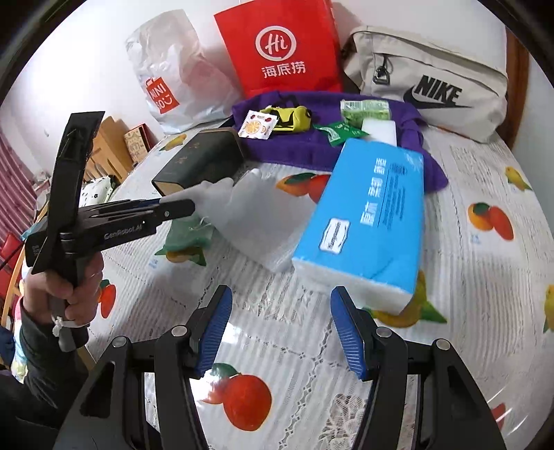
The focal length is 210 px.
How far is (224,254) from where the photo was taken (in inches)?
8.94

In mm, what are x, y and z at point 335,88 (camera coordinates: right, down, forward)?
(113, -310, 360)

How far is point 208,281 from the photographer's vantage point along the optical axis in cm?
21.1

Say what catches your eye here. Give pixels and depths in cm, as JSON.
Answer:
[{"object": "blue tissue pack", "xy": [367, 222], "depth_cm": 14.2}]

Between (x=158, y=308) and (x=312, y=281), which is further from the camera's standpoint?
(x=158, y=308)

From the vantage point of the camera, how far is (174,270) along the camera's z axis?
0.750ft

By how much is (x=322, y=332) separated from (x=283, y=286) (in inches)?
2.19

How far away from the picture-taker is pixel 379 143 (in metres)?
0.190

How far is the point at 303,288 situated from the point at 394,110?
0.350 metres

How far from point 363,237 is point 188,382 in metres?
0.129

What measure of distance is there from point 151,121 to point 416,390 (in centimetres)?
103.9

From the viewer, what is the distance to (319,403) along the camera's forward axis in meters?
0.126

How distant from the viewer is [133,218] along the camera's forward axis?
129 mm

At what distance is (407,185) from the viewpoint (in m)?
0.152

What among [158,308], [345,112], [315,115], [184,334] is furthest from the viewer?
[315,115]

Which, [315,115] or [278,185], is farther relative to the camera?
[315,115]

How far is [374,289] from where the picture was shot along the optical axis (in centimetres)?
12.8

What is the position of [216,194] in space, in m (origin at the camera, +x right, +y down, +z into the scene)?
(-0.069, -0.044, 0.218)
